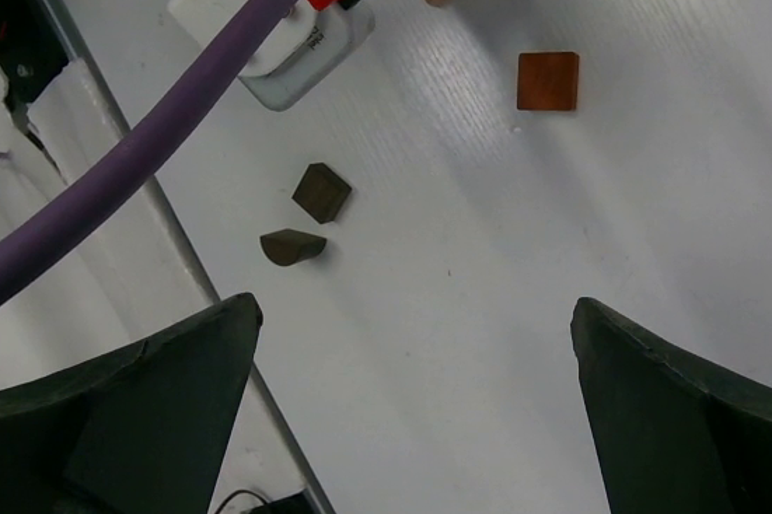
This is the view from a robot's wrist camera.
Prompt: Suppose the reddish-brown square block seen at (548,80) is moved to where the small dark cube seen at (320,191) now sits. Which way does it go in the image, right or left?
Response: Left.

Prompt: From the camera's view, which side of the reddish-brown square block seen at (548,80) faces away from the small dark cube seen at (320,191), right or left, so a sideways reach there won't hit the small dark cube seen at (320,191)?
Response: Right.

